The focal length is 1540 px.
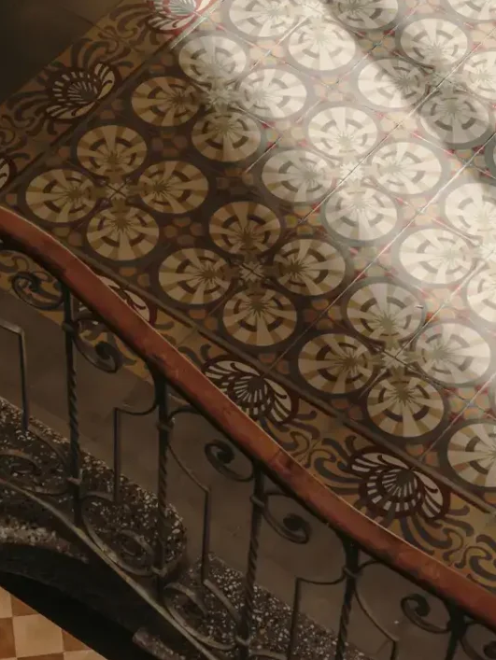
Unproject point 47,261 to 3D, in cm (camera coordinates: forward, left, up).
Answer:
(286, 37, 13)

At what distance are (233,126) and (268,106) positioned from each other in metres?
0.14

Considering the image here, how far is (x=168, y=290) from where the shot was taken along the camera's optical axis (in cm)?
476

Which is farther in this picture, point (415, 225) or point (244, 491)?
point (415, 225)

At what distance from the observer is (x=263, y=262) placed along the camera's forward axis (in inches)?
191

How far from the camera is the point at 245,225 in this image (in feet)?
16.2

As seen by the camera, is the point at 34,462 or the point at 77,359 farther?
the point at 77,359

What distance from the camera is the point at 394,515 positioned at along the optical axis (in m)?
4.26

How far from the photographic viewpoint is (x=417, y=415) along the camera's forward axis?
4.49 metres

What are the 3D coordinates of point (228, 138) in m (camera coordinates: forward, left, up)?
(5.18, 0.07, 0.63)

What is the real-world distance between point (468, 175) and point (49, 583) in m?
2.21

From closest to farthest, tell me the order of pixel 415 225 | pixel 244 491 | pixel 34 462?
pixel 34 462
pixel 244 491
pixel 415 225

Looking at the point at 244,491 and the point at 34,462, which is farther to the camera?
the point at 244,491

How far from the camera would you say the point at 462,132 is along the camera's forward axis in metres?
5.24

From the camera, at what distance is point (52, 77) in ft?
17.5

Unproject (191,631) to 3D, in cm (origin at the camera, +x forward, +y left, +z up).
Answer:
(342, 12, -67)

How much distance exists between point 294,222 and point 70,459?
70.5 inches

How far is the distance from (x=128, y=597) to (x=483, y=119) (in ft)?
8.07

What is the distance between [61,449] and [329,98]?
2206mm

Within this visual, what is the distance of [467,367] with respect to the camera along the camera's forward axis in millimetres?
4619

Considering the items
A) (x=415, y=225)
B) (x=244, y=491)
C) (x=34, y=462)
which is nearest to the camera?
(x=34, y=462)

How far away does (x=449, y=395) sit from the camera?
4.55m

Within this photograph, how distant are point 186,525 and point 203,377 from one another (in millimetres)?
1361
